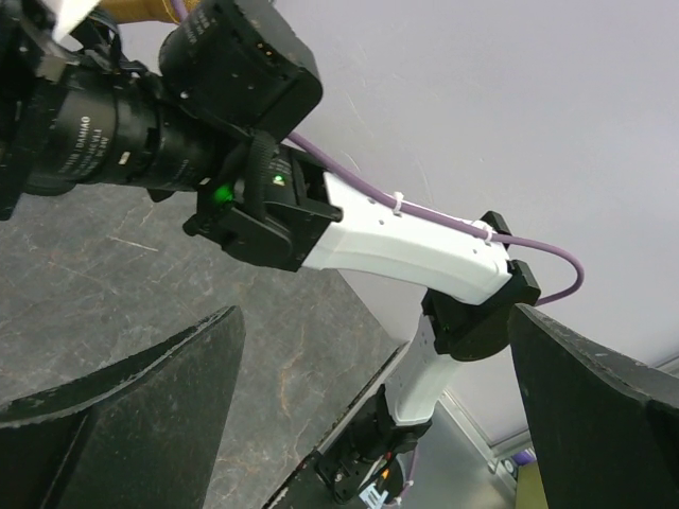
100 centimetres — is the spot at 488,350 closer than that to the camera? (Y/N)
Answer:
Y
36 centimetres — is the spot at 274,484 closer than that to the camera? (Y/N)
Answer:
N
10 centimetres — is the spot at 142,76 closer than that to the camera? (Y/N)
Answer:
N
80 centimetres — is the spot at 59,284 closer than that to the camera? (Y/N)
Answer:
Y
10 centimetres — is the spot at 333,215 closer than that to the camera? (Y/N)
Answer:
N
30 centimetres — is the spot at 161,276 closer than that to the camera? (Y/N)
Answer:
N
